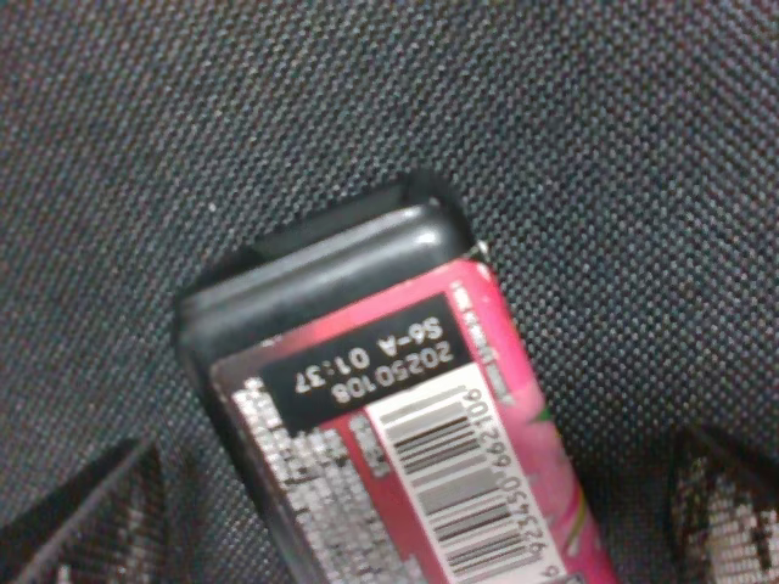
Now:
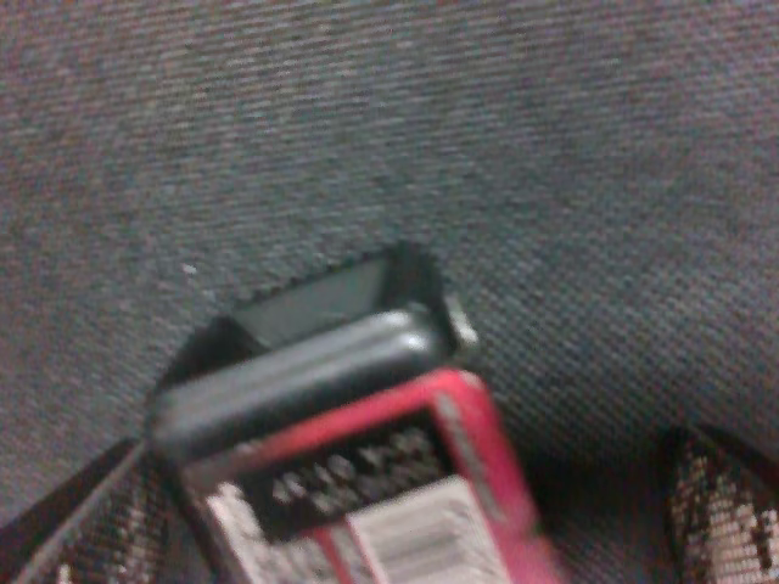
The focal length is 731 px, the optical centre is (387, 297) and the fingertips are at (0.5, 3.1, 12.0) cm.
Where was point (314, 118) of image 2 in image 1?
[332, 49]
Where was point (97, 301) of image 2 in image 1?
[125, 244]
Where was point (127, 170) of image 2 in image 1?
[153, 111]
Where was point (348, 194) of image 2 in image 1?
[367, 124]
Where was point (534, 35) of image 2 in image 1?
out of view
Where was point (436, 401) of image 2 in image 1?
[450, 290]
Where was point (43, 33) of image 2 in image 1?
out of view
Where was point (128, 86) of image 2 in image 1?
[154, 27]
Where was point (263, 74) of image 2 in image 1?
[283, 8]
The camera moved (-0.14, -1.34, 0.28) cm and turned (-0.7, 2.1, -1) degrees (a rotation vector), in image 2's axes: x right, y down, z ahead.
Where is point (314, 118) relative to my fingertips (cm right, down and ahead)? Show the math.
Same point in image 1: (332, 49)
Lens distortion: small
With the camera's turn undone = (332, 49) rotated by (0.7, -2.1, 1) degrees = (309, 37)
Shift in y = 37 − 118 = -81 px
Pixels from centre = 37 − 297 = -260 px
Depth = (focal length × move down − pixels from centre × move ahead) / shift = (731 × (-1.34) − (-260) × 0.28) / (-81) = (-979.54 − (-72.8)) / (-81) = -906.74 / (-81) = 11.2 cm
Right of the camera = (x − centre x) × depth / focal length = (314 − 387) × 11.2 / 731 = -1.1 cm
Down from the camera = (y − centre y) × depth / focal length = (118 − 297) × 11.2 / 731 = -2.7 cm
From the fingertips = (right, down, depth) − fingertips = (-1.1, -2.7, 11.2) − (0.5, 3.1, 12.0) = (-1.6, -5.8, -0.8) cm
Between the fingers? no
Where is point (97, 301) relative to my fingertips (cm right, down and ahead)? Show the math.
Same point in image 1: (125, 244)
Lens distortion: small
With the camera's turn undone = (125, 244) rotated by (0.7, -2.1, 1) degrees = (95, 229)
Shift in y = 229 − 301 = -72 px
Pixels from centre = 229 − 297 = -68 px
Depth = (focal length × move down − pixels from centre × move ahead) / shift = (731 × (-1.34) − (-68) × 0.28) / (-72) = (-979.54 − (-19.04)) / (-72) = -960.5 / (-72) = 13.3 cm
Right of the camera = (x − centre x) × depth / focal length = (97 − 387) × 13.3 / 731 = -5.3 cm
Down from the camera = (y − centre y) × depth / focal length = (301 − 297) × 13.3 / 731 = 0.1 cm
From the fingertips = (right, down, depth) − fingertips = (-5.3, 0.1, 13.3) − (0.5, 3.1, 12.0) = (-5.8, -3.0, 1.3) cm
Between the fingers? no
